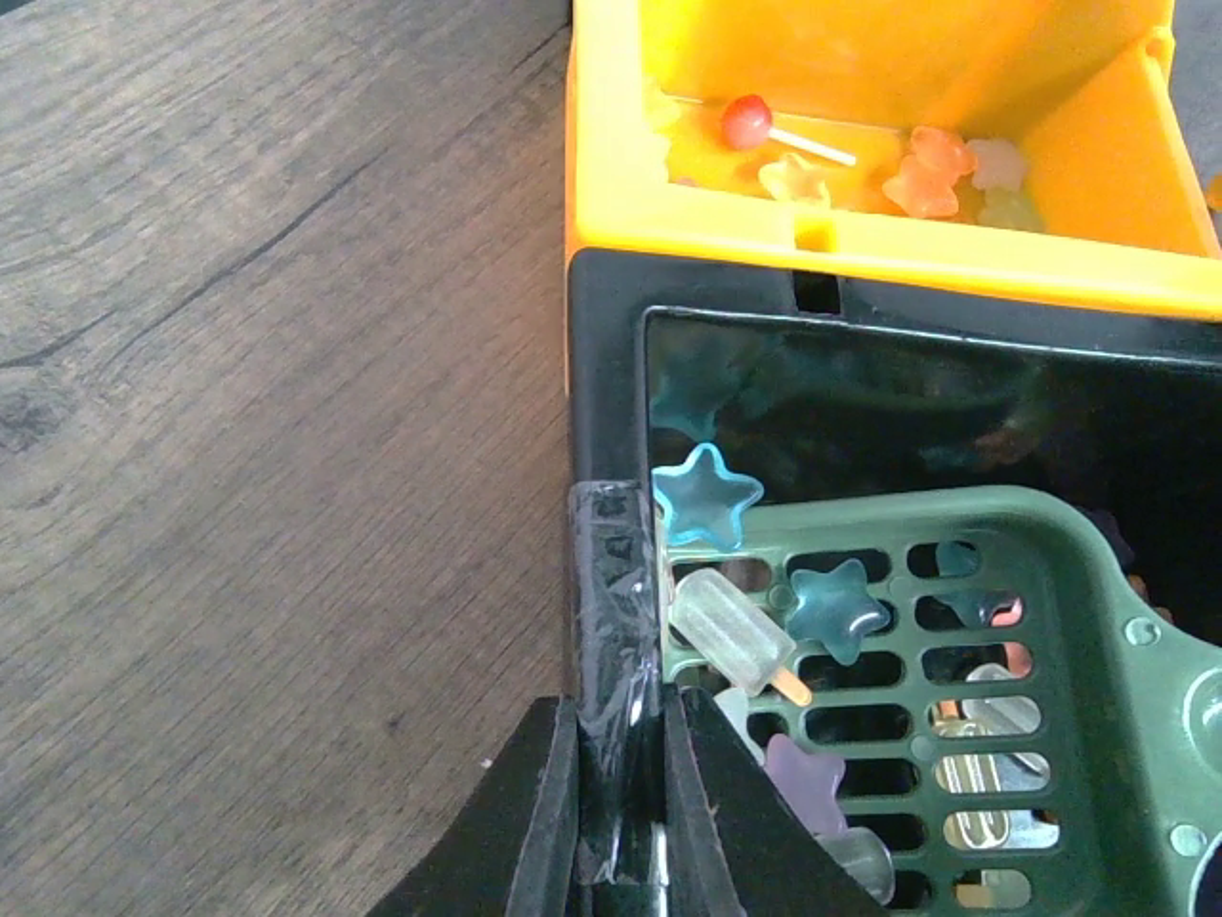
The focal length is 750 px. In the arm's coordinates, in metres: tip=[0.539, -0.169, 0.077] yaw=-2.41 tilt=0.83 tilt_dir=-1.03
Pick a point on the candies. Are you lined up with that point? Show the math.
Candies: at (697, 493)
Where the gripper would land if lowered vertically: (623, 737)
Offset right in the image ≈ 0.019 m
Offset up in the image ≈ 0.042 m
Image right, in the arm's axes = (cos(yaw), sin(yaw)) = (cos(-2.41), sin(-2.41)) = (-0.744, -0.668)
Image up, in the arm's axes = (-sin(yaw), cos(yaw)) = (0.668, -0.744)
Move = offset right · image right + offset up · image up = 0.019 · (-0.744, -0.668) + 0.042 · (0.668, -0.744) = (0.014, -0.044) m
Goal = tip + move = (0.539, -0.169) + (0.014, -0.044) = (0.553, -0.213) m
Length of the move = √(0.014² + (-0.044)²) = 0.046 m
Lined up (within 0.02 m)? 0.046 ≥ 0.02, so no
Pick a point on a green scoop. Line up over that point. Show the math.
Green scoop: at (993, 631)
Where the gripper would land if lowered vertically: (623, 737)
Offset right in the image ≈ 0.077 m
Offset up in the image ≈ 0.018 m
Image right, in the arm's axes = (cos(yaw), sin(yaw)) = (cos(-2.41), sin(-2.41)) = (-0.744, -0.668)
Image up, in the arm's axes = (-sin(yaw), cos(yaw)) = (0.668, -0.744)
Move = offset right · image right + offset up · image up = 0.077 · (-0.744, -0.668) + 0.018 · (0.668, -0.744) = (-0.045, -0.065) m
Goal = tip + move = (0.539, -0.169) + (-0.045, -0.065) = (0.494, -0.234) m
Length of the move = √((-0.045)² + (-0.065)²) = 0.079 m
Lined up before moving (within 0.02 m)? 0.079 ≥ 0.02, so no
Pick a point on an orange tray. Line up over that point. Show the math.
Orange tray: at (611, 182)
Where the gripper would land if lowered vertically: (623, 737)
Offset right in the image ≈ -0.004 m
Offset up in the image ≈ 0.073 m
Image right, in the arm's axes = (cos(yaw), sin(yaw)) = (cos(-2.41), sin(-2.41)) = (-0.744, -0.668)
Image up, in the arm's axes = (-sin(yaw), cos(yaw)) = (0.668, -0.744)
Move = offset right · image right + offset up · image up = -0.004 · (-0.744, -0.668) + 0.073 · (0.668, -0.744) = (0.052, -0.052) m
Goal = tip + move = (0.539, -0.169) + (0.052, -0.052) = (0.591, -0.221) m
Length of the move = √(0.052² + (-0.052)²) = 0.074 m
Lined up before moving (within 0.02 m)? 0.074 ≥ 0.02, so no
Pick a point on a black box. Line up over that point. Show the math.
Black box: at (608, 316)
Where the gripper would land if lowered vertically: (623, 737)
Offset right in the image ≈ -0.004 m
Offset up in the image ≈ 0.052 m
Image right, in the arm's axes = (cos(yaw), sin(yaw)) = (cos(-2.41), sin(-2.41)) = (-0.744, -0.668)
Image up, in the arm's axes = (-sin(yaw), cos(yaw)) = (0.668, -0.744)
Move = offset right · image right + offset up · image up = -0.004 · (-0.744, -0.668) + 0.052 · (0.668, -0.744) = (0.038, -0.036) m
Goal = tip + move = (0.539, -0.169) + (0.038, -0.036) = (0.577, -0.205) m
Length of the move = √(0.038² + (-0.036)²) = 0.052 m
Lined up before moving (within 0.02 m)? 0.052 ≥ 0.02, so no
